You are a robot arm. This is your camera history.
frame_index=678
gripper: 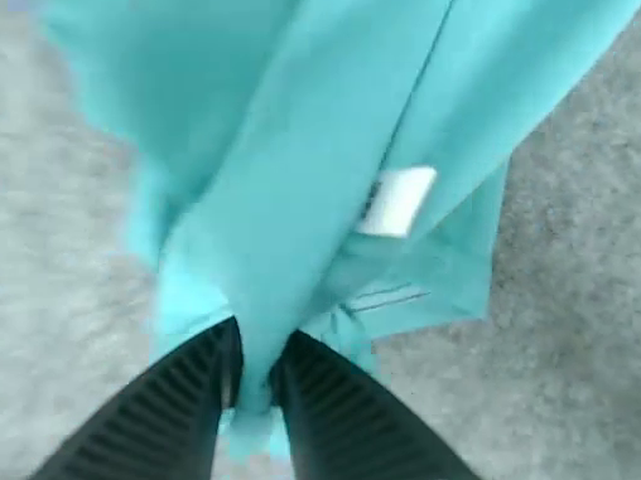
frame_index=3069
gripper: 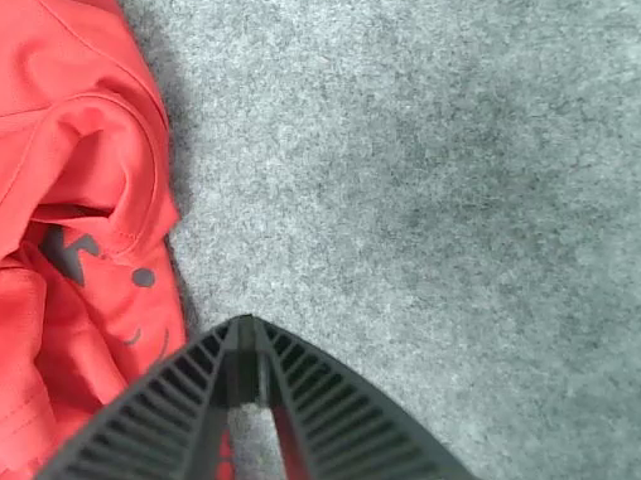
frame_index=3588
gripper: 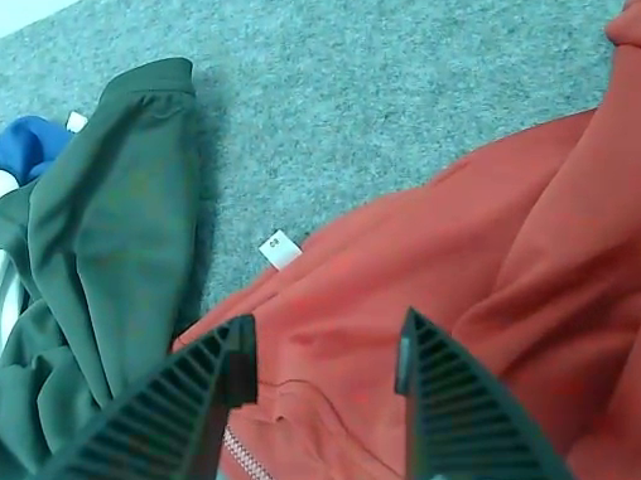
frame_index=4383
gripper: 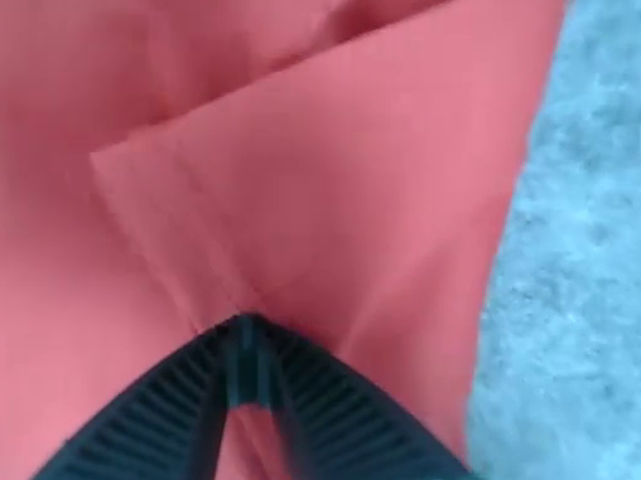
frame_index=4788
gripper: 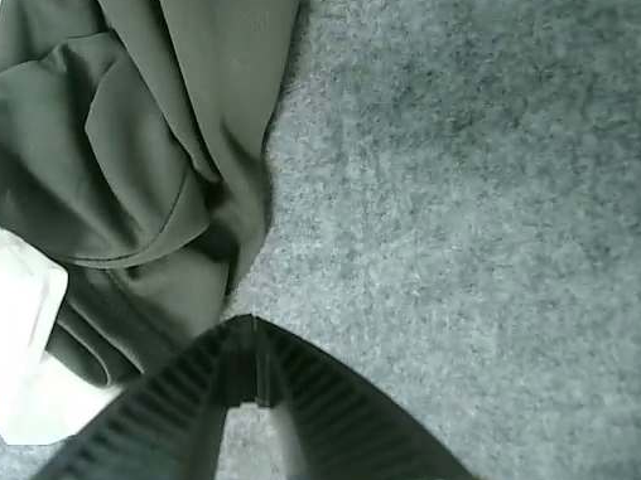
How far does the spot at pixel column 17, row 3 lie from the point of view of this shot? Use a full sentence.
The spot at pixel column 17, row 3 lies at roughly 17.8 cm from the camera.
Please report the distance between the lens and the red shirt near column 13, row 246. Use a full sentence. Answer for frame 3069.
The range from the camera to the red shirt near column 13, row 246 is 18.1 cm.
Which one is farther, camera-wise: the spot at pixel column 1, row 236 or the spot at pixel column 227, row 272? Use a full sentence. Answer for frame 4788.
Checking the spot at pixel column 1, row 236 against the spot at pixel column 227, row 272, the farther from the camera turns out to be the spot at pixel column 227, row 272.
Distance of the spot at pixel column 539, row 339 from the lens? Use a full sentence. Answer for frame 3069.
Relative to the camera, the spot at pixel column 539, row 339 sits at a depth of 22.3 cm.
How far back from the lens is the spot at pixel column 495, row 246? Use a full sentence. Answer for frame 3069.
The spot at pixel column 495, row 246 has a depth from the camera of 22.8 cm.
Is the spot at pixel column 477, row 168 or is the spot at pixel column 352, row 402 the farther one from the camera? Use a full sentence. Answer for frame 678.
Between the spot at pixel column 477, row 168 and the spot at pixel column 352, row 402, the one lying at greater depth is the spot at pixel column 477, row 168.
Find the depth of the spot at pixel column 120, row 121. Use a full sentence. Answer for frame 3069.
The picture puts the spot at pixel column 120, row 121 at a depth of 20.3 cm.
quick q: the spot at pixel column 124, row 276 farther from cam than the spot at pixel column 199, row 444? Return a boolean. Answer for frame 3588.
True
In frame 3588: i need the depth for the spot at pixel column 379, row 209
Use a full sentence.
Looking through the camera, the spot at pixel column 379, row 209 is about 27.9 cm away.
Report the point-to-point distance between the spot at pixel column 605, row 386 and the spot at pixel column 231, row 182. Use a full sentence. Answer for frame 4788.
The distance from the spot at pixel column 605, row 386 to the spot at pixel column 231, row 182 is 15.2 cm.
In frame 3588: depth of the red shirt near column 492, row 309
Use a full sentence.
The red shirt near column 492, row 309 has a depth from the camera of 22.7 cm.
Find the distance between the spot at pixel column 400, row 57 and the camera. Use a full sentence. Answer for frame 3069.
The estimated depth of the spot at pixel column 400, row 57 from the camera is 23.7 cm.
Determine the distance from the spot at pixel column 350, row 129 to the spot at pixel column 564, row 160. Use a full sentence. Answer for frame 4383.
The Euclidean distance from the spot at pixel column 350, row 129 to the spot at pixel column 564, row 160 measures 4.8 cm.
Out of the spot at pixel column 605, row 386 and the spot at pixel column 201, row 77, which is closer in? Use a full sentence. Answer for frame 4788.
Between the spot at pixel column 201, row 77 and the spot at pixel column 605, row 386, the nearer to the camera turns out to be the spot at pixel column 201, row 77.
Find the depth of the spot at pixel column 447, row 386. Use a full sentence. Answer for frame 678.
The scene depth at the spot at pixel column 447, row 386 is 20.6 cm.
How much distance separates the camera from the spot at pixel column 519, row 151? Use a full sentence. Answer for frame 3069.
The spot at pixel column 519, row 151 is at a depth of 22.9 cm.
